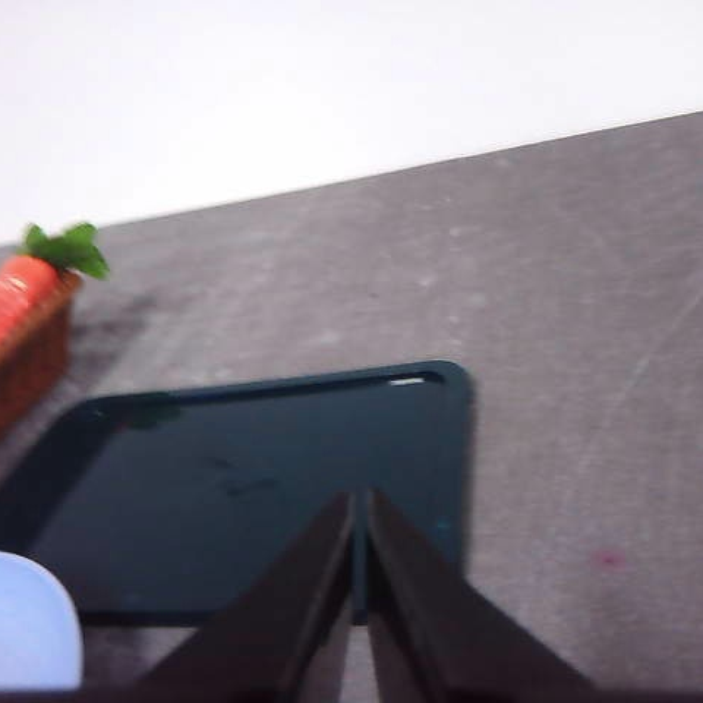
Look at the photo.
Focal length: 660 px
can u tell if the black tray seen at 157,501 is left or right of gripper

left

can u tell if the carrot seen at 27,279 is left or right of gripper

left

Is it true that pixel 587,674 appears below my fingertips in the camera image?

yes

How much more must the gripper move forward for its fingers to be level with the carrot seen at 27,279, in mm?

349

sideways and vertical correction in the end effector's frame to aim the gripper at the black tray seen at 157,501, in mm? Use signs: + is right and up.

(-103, -125)

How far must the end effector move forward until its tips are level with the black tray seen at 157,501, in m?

0.19

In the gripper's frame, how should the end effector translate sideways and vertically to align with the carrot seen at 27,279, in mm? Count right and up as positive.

(-231, -50)

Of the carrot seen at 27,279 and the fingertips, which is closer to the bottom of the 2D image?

the fingertips

